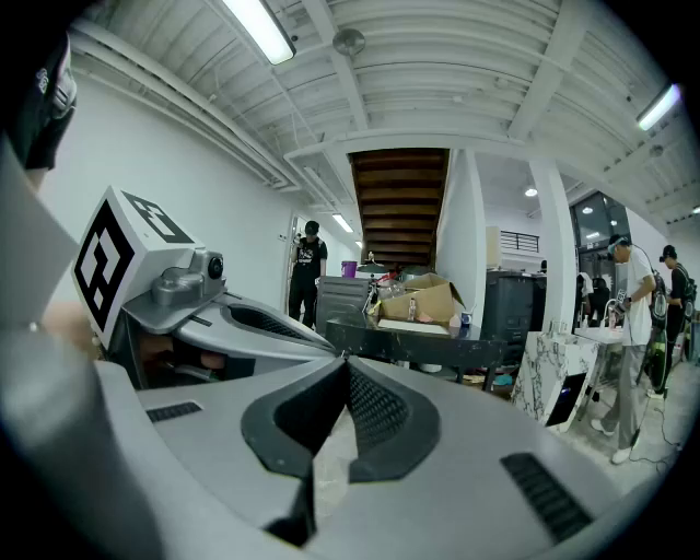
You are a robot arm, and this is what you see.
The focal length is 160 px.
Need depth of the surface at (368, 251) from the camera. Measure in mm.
Approx. 3243 mm
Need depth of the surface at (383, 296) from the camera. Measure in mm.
Approx. 1462 mm
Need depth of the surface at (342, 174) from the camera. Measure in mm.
Approx. 2164 mm
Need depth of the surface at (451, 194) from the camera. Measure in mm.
Approx. 2044 mm
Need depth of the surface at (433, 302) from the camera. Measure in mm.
Approx. 1194 mm
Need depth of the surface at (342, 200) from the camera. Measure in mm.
Approx. 3299 mm
